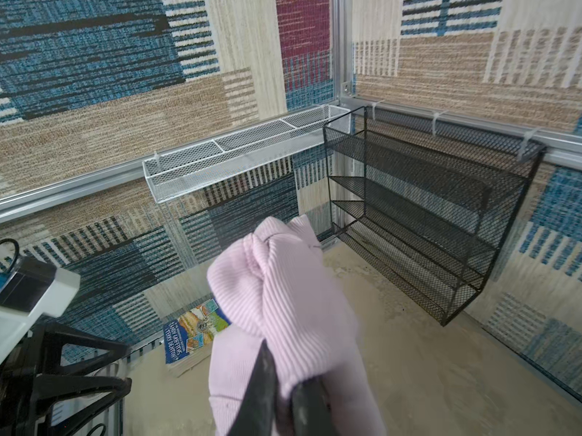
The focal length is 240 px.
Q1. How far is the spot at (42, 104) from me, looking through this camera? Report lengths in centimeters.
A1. 36.4 centimeters.

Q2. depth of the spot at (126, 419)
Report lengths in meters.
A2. 0.482 meters.

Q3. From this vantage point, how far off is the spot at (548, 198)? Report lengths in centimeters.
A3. 38.7 centimeters.

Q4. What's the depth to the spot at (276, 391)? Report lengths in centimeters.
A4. 7.0 centimeters.

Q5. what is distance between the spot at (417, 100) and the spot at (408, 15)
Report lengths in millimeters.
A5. 136 millimeters.

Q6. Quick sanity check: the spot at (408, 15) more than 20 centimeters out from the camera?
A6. Yes.

